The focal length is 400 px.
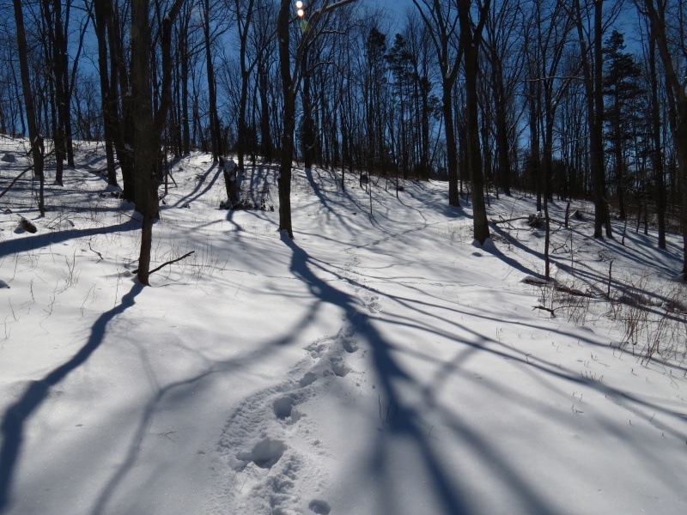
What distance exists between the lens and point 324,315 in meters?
4.71

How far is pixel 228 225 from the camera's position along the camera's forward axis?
40.4 ft

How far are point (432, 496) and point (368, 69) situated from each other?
31.4 m

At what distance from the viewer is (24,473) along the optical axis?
6.13 ft

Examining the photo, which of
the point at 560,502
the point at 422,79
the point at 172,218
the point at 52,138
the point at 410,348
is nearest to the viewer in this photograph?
the point at 560,502

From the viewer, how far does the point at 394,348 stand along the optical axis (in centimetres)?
383

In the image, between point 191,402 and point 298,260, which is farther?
point 298,260

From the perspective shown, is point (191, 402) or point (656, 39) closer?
point (191, 402)

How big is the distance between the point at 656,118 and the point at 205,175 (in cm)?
2144

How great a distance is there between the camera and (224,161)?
618 inches

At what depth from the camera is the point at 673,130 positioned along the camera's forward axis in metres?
12.2

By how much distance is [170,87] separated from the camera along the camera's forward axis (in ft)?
15.7

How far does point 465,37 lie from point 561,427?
1099 cm

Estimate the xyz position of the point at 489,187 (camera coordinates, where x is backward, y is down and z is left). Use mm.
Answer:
(-24969, -4380, -9164)

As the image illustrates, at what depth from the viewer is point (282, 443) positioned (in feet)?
7.97

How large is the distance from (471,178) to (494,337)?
8.08 metres

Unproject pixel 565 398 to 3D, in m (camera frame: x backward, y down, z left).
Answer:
(-2.95, 1.05, -1.64)

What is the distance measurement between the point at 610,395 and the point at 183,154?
30.2 meters

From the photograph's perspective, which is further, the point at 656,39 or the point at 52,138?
the point at 656,39

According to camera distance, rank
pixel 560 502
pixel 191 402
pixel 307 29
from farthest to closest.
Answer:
pixel 307 29, pixel 191 402, pixel 560 502

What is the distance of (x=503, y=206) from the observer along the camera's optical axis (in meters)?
19.9

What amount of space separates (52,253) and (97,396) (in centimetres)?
433

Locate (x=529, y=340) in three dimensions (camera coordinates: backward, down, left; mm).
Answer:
(-4250, 883, -1981)
